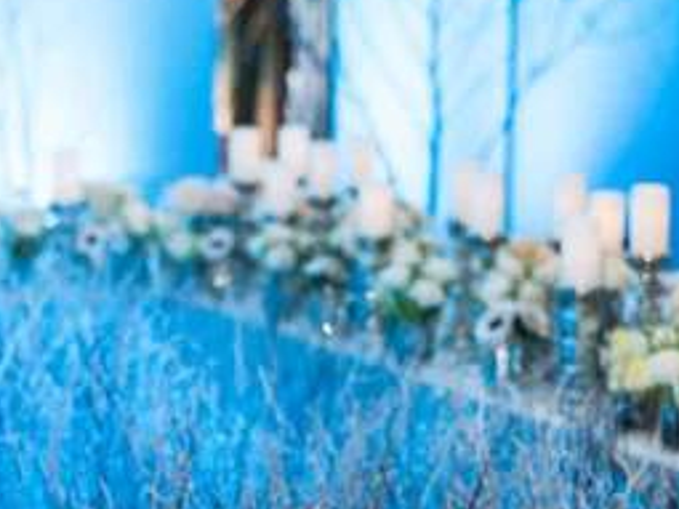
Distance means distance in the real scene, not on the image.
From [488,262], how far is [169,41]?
3.48 metres

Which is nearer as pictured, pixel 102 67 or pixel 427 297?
pixel 427 297

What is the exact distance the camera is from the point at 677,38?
22.6 feet

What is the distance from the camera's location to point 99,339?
3560mm

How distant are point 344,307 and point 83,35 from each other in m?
3.04

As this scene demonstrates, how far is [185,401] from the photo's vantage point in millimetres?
3311

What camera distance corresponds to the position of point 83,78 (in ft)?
24.2

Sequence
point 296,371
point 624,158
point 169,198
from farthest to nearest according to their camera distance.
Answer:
point 624,158, point 169,198, point 296,371

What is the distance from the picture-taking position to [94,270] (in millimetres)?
5122

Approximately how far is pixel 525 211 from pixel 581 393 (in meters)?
3.51

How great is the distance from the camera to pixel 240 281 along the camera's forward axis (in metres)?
5.03

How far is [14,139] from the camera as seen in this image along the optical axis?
735 cm

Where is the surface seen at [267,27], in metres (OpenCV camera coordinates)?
(-0.36, -1.12, 10.38)

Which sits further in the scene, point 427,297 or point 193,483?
point 427,297

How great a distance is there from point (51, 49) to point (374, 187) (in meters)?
3.02

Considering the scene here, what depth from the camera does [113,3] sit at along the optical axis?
743cm

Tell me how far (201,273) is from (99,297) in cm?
54

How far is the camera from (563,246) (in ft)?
12.5

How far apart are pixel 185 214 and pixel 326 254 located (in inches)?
23.5

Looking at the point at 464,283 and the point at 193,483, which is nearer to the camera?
the point at 193,483

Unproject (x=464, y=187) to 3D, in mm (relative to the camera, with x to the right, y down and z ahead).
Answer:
(264, -140, 4445)

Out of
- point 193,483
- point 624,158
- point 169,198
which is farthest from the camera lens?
point 624,158

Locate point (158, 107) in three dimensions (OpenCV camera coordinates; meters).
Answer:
(-0.65, -0.53, 7.49)
